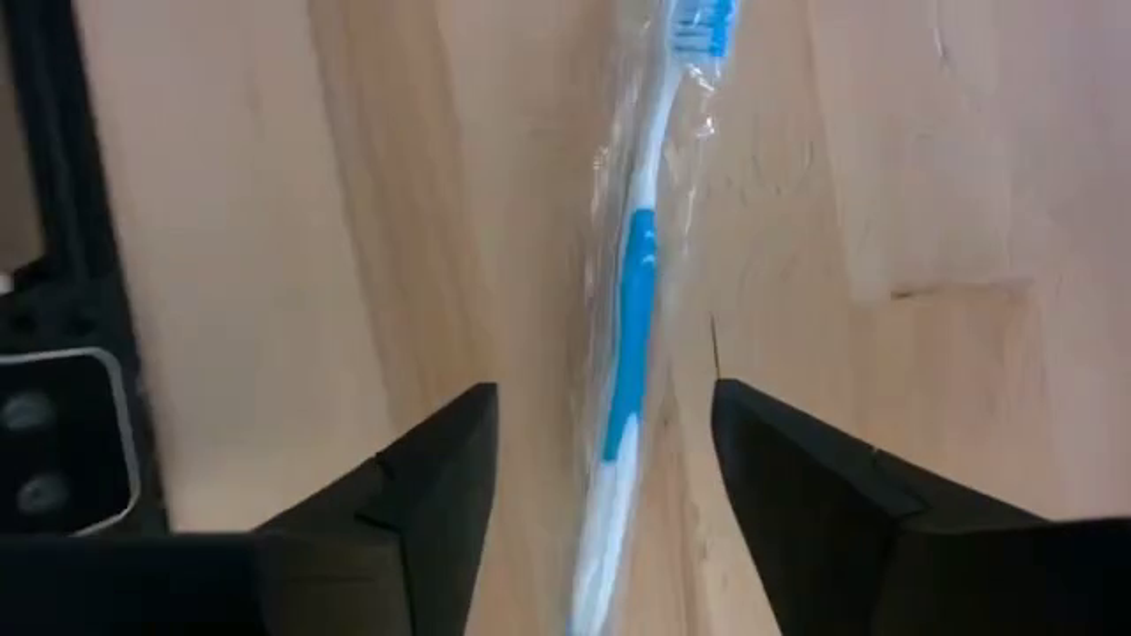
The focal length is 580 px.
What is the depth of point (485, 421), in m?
0.090
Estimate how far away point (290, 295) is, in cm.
14.9
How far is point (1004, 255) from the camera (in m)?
0.137
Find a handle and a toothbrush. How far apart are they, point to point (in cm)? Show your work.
Handle: pixel (638, 271), depth ≈ 14.0 cm
Toothbrush: pixel (594, 590), depth ≈ 14.9 cm
Gap in the image plane ≈ 8.3 cm
Depth gap = 14.9 - 14.0 = 0.9 cm
Total distance = sqrt(gap in the image plane^2 + depth gap^2) = sqrt(8.3^2 + 0.9^2) = 8.3 cm
